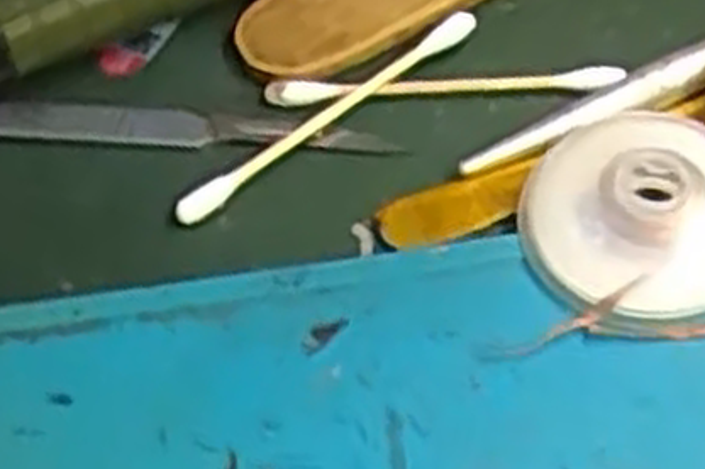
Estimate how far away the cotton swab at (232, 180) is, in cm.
26.3
